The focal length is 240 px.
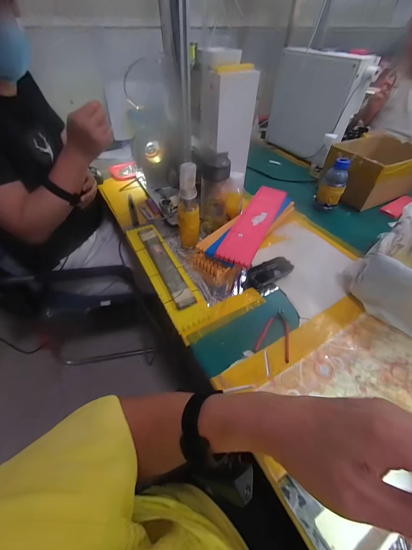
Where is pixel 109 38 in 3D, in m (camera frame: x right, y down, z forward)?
(-0.448, -1.093, 1.094)

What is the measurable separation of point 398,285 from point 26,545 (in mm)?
573

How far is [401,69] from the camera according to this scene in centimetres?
107.9

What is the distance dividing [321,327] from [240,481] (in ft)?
1.08

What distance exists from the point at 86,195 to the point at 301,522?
0.83 metres

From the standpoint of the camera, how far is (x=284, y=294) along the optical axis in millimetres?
547

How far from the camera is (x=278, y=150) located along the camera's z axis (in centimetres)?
114.1

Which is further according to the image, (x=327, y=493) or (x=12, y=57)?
(x=12, y=57)

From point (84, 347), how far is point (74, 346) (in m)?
0.05

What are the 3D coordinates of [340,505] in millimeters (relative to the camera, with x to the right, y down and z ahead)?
(85, 145, 148)

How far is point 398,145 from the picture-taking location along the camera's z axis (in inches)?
33.55

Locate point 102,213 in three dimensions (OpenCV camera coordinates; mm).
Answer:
(-410, -244, 931)

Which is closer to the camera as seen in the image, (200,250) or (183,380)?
(200,250)

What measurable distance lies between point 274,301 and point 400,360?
0.834 ft

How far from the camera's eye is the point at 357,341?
47.3 cm

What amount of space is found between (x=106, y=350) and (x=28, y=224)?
82.6 cm

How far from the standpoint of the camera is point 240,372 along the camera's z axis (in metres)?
0.42

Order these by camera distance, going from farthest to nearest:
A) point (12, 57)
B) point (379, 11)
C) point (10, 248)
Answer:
point (379, 11) → point (10, 248) → point (12, 57)

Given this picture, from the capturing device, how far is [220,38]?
3.809ft

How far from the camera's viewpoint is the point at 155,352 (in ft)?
4.19

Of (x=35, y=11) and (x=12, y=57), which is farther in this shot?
(x=35, y=11)

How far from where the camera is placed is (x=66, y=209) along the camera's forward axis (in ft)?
2.22

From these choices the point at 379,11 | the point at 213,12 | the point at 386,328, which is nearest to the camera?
the point at 386,328
